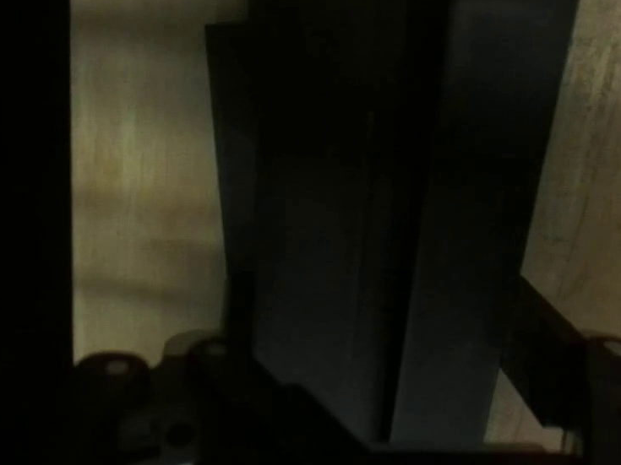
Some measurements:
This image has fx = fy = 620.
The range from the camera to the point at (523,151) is 135 mm.
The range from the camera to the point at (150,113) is 173 mm.
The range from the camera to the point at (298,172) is 134 mm.
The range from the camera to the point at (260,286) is 142 mm.
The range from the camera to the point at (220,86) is 156 mm.
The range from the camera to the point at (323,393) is 153 mm.
